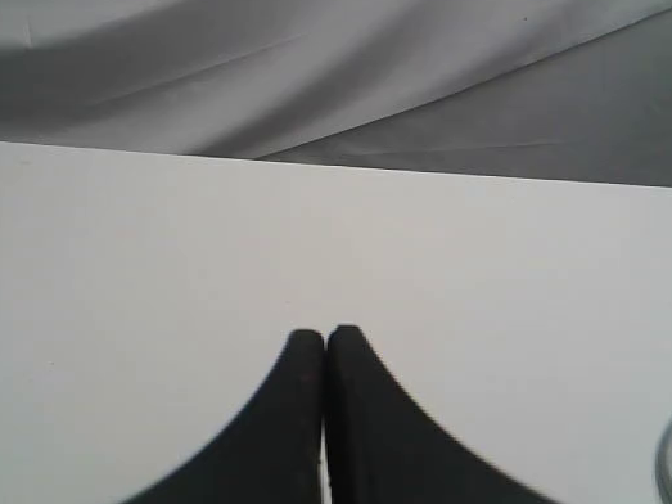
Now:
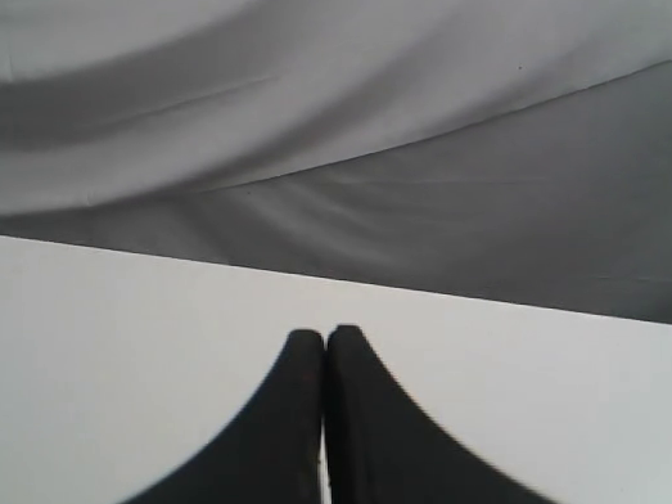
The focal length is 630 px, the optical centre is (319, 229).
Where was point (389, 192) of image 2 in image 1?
[402, 161]
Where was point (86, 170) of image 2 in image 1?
[98, 147]
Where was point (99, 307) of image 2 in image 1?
[109, 185]
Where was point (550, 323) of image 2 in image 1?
[578, 190]
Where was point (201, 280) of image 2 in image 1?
[213, 168]
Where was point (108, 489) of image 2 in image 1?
[116, 302]
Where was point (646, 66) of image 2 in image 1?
[650, 13]
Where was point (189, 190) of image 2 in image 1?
hidden
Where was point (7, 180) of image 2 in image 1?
hidden
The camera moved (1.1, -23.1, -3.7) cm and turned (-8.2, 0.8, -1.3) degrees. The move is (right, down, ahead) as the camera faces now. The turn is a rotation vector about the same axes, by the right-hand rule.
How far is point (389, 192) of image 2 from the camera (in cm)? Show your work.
Match in image 1: (402, 161)
Lens distortion: small
Corrected for the turn = (402, 161) rotated by (8.2, -0.8, 1.3) degrees = (398, 70)
Disparity in y = 70 - 192 = -122 px
Pixels from centre = 70 - 229 = -159 px
Depth = (focal length * move down - pixels from centre * move ahead) / disparity = (630 * (-23.1) - (-159) * (-3.7)) / (-122) = (-14553 - 588.3) / (-122) = -15141.3 / (-122) = 124.1 cm
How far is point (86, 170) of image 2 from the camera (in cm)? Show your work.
Match in image 1: (98, 147)
Lens distortion: small
Corrected for the turn = (98, 147) rotated by (8.2, -0.8, 1.3) degrees = (84, 47)
Disparity in y = 47 - 170 = -123 px
Pixels from centre = 47 - 229 = -182 px
Depth = (focal length * move down - pixels from centre * move ahead) / disparity = (630 * (-23.1) - (-182) * (-3.7)) / (-123) = (-14553 - 673.4) / (-123) = -15226.4 / (-123) = 123.8 cm
